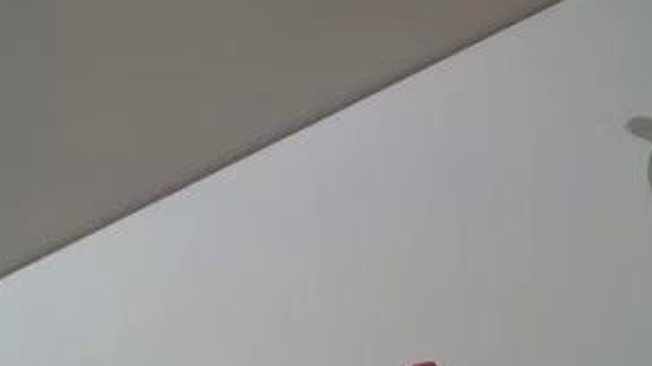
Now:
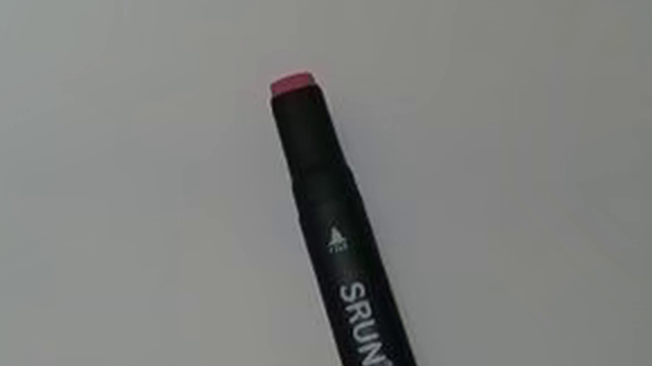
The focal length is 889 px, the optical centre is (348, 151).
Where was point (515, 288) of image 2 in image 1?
out of view
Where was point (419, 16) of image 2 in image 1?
[511, 331]
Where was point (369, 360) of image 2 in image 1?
out of view
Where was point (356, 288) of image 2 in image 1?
out of view
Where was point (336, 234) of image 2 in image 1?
out of view
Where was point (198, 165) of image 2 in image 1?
out of view
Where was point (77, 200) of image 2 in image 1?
out of view
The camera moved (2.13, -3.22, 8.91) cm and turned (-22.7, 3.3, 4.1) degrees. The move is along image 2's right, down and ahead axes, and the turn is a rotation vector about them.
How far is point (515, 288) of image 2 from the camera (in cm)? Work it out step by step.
In image 1: out of view, so can't triangulate
Depth by eye ≈ 19.7 cm
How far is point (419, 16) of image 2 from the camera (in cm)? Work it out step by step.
In image 1: (511, 331)
Lens distortion: small
Without the rotation = (511, 331) rotated by (22.7, -3.3, -4.1) degrees = (458, -36)
Disparity in y = -36 - 16 = -52 px
Pixels from centre = -36 - 151 = -187 px
Depth = (focal length · move down - pixels from centre · move ahead) / disparity = (889 · (-3.22) - (-187) · 8.91) / (-52) = (-2862.58 - (-1666.17)) / (-52) = -1196.41 / (-52) = 23.0 cm
